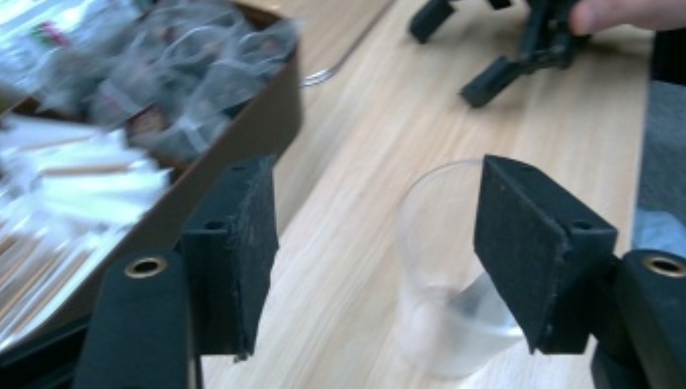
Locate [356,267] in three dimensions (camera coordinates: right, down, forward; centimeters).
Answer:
(0.8, 4.1, 24.9)

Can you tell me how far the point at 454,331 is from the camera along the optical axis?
0.471 feet

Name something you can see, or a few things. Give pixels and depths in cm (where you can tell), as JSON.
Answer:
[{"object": "box", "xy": [263, 132], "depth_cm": 25.9}, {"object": "cup", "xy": [444, 283]}]

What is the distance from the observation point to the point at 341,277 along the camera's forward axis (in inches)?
9.67

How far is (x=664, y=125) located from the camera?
120.1cm

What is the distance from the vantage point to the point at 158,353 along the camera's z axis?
5.6 centimetres

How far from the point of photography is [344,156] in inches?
11.79

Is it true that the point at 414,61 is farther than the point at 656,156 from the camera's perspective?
No

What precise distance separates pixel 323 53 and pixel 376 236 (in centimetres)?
18.1

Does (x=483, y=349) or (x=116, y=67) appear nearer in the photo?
(x=483, y=349)

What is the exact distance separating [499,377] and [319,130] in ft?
0.637

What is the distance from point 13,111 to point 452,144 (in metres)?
0.269

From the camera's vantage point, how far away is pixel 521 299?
0.092 meters

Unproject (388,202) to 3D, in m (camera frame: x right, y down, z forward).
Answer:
(0.029, 0.005, 0.277)

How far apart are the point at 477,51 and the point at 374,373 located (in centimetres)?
28.1

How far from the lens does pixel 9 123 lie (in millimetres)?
239

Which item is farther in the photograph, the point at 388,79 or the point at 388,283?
the point at 388,79

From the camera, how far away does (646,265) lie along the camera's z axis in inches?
2.81
